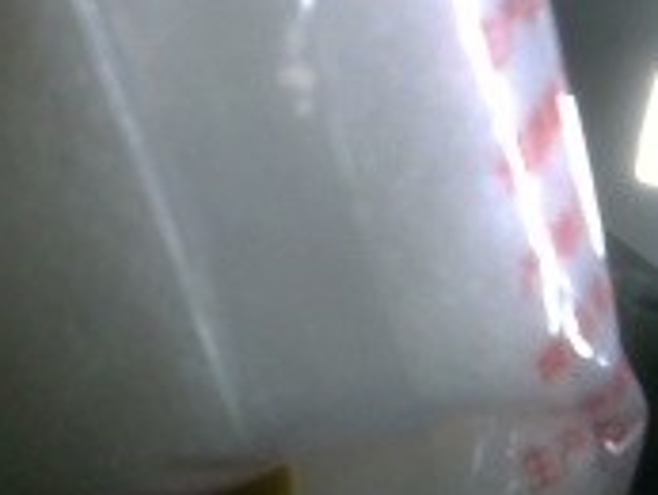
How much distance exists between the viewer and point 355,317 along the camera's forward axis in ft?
0.204

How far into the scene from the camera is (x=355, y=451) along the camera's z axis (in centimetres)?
6.5

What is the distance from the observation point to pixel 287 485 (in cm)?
6.4

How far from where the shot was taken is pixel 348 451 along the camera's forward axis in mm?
65

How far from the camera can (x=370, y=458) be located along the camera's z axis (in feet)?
0.215

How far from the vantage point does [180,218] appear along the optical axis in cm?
5.6

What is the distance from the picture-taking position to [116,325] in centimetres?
5.7

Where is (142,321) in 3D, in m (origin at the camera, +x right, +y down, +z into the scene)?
(-0.013, 0.005, 0.057)

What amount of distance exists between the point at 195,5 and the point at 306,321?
0.024 metres

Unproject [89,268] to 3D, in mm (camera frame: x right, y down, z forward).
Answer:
(-16, 1, 55)

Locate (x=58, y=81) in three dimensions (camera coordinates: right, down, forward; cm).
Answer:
(-1.7, -1.0, 5.0)

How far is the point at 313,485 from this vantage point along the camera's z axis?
64mm

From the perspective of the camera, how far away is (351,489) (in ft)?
0.214

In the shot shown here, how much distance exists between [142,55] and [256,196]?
0.041ft

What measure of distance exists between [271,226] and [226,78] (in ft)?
0.036
